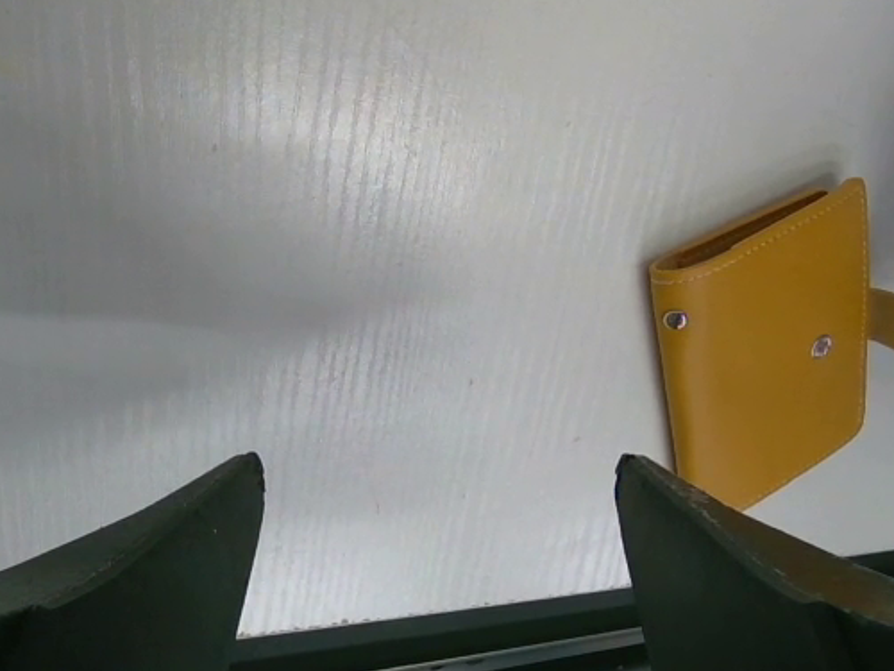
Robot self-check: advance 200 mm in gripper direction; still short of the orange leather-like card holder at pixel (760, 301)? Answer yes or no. No.
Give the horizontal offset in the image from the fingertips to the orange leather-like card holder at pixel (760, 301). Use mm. right 103
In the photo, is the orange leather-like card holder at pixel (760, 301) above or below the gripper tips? Above.
